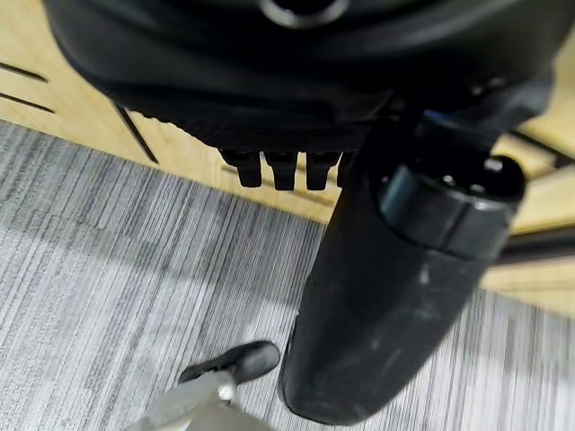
- Is the surface at 281,140 more than 10 cm from where the picture was taken?
A. Yes B. No
- B
- Is the surface at 66,238 more than 100 cm from where the picture was taken?
A. Yes B. No
- B
- Is the surface at 527,167 more than 50 cm from where the picture was taken?
A. Yes B. No
- B
- Is the surface at 166,373 more than 26 cm from where the picture was taken?
A. Yes B. No
- A
- Is the surface at 482,364 more than 39 cm from where the picture was taken?
A. No B. Yes
- B
- Is the surface at 490,390 more than 200 cm from where the picture was taken?
A. No B. Yes
- A
- From this vantage point, how far off is the surface at 505,290?
A. 160.6 cm B. 55.6 cm C. 79.1 cm D. 112.7 cm
- C
